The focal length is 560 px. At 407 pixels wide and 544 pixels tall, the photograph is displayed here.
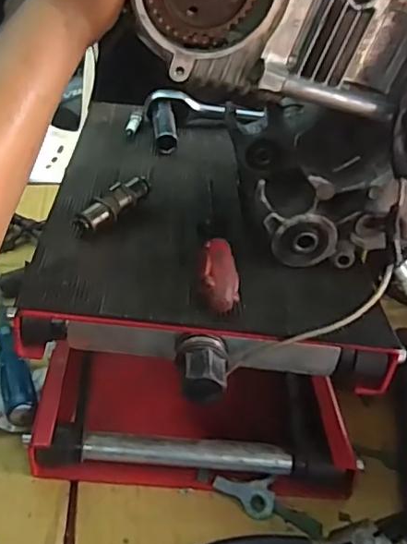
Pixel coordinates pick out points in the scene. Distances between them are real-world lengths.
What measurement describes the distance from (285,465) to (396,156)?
22.7 cm

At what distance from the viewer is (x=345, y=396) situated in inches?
20.27

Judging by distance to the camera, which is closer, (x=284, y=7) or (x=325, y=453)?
(x=284, y=7)

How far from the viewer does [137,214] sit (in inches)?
16.30

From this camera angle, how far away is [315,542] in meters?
0.404

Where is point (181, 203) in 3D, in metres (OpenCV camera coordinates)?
(-0.018, -0.055, 0.438)

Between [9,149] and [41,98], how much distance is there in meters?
0.037

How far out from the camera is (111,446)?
42.6cm

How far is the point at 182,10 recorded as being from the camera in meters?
0.323

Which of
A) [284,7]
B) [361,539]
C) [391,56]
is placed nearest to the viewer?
[284,7]

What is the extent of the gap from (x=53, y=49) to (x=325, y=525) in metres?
0.361

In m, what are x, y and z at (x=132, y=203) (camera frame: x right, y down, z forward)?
(-0.054, -0.052, 0.416)

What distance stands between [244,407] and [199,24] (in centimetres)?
28.7

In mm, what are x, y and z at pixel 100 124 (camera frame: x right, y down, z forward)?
(-106, -153, 554)

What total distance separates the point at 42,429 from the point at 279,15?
32.5cm

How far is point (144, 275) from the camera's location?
0.368m

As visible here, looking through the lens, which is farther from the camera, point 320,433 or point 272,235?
point 320,433

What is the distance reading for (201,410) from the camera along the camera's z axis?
1.539 ft

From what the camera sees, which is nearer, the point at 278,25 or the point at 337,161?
the point at 278,25

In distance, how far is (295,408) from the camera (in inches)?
17.65

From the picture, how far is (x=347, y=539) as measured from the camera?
0.408 m

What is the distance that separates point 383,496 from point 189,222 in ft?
0.772

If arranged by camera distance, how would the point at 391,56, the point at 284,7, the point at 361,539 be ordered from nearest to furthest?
the point at 284,7
the point at 391,56
the point at 361,539
